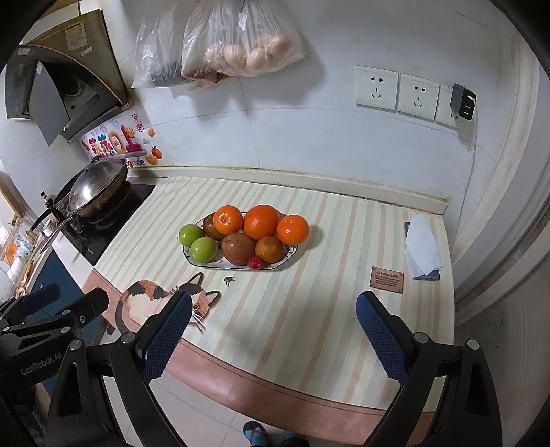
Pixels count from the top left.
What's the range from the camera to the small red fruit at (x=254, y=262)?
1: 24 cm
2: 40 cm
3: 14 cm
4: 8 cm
2: 40 cm
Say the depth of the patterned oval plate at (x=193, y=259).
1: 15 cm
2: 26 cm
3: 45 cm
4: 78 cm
3: 45 cm
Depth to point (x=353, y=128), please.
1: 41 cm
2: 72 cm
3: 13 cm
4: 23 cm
1: 41 cm
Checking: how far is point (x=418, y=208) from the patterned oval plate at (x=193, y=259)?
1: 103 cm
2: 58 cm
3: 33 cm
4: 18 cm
2: 58 cm
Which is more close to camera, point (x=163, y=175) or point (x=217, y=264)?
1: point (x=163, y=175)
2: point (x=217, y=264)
2: point (x=217, y=264)
